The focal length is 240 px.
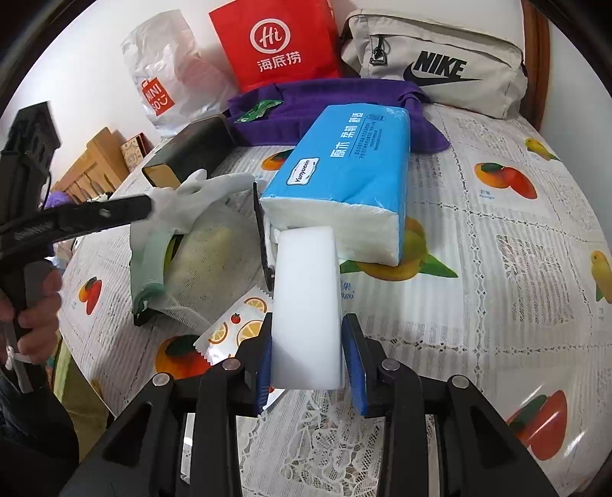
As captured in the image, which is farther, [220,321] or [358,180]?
[220,321]

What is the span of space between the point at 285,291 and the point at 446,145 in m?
0.26

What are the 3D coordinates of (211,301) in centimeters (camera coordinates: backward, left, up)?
(-16.4, 7.4, -3.1)

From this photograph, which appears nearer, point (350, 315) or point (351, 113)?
point (350, 315)

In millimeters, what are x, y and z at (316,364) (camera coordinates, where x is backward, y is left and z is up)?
(-94, -2, -45)

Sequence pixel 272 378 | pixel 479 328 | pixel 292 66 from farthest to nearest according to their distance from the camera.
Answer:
1. pixel 292 66
2. pixel 479 328
3. pixel 272 378

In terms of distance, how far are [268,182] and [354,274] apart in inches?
5.90

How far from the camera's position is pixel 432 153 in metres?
0.22

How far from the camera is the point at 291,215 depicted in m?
0.15

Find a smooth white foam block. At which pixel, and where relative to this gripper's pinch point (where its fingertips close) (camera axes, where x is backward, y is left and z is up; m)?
(306, 302), offset (0.022, 0.003, 0.017)

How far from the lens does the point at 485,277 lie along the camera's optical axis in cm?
13.5

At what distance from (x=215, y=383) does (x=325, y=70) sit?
0.52 metres

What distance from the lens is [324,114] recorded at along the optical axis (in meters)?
0.20

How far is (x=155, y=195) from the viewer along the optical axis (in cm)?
17.1

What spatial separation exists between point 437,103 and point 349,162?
0.34 meters

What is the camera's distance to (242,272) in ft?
0.60

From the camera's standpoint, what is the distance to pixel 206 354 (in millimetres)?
142

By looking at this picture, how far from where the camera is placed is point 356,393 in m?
0.07
